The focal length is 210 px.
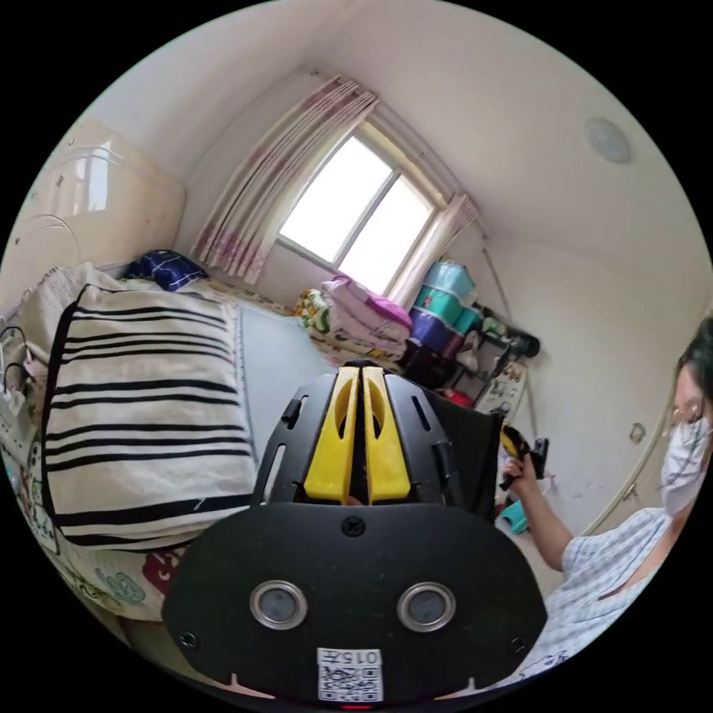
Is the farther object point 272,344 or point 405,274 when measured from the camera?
point 405,274

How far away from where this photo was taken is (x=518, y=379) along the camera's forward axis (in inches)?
103.22

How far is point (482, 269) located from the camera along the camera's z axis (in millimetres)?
3527

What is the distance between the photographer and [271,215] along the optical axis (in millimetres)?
1895

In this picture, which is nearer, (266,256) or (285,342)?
(285,342)

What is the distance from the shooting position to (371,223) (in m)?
2.827

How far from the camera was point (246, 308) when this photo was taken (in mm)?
1742

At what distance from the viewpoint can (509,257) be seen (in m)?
3.084

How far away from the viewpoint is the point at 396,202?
9.214ft

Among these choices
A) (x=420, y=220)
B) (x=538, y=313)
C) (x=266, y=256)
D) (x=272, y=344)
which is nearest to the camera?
(x=272, y=344)

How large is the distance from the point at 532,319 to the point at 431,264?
1.887m

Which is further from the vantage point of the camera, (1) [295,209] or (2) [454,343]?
(2) [454,343]

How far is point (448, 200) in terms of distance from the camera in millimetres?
2942

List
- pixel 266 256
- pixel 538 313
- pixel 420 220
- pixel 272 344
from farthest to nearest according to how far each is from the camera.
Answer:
pixel 420 220 > pixel 538 313 > pixel 266 256 > pixel 272 344

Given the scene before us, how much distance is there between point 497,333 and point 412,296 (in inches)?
56.74

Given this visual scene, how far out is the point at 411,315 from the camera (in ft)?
10.240

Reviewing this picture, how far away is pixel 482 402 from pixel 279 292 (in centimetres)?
326.8

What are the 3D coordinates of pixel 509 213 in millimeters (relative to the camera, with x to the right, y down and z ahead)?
(2690, -2665, 2514)

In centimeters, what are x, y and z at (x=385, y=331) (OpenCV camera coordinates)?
(31.2, -35.5, 227.4)

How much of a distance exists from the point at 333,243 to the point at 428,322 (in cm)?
181.2

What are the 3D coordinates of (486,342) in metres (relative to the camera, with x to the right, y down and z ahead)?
(2.189, -0.355, 3.126)

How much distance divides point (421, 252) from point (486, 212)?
5.798ft

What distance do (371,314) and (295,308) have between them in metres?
0.997
